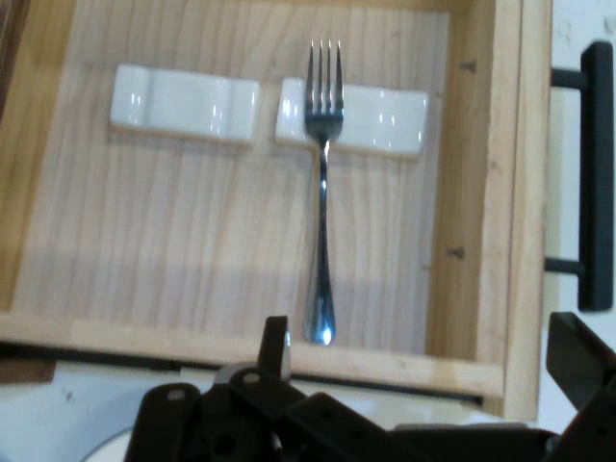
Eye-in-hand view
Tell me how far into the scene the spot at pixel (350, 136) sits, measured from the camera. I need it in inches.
15.8in.
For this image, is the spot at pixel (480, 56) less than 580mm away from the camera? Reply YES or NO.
YES.
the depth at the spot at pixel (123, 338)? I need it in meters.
0.314m.
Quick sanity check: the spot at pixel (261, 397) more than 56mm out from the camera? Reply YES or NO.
YES.
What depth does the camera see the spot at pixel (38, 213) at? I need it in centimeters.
42.2cm.
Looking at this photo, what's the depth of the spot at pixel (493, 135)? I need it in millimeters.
331mm.
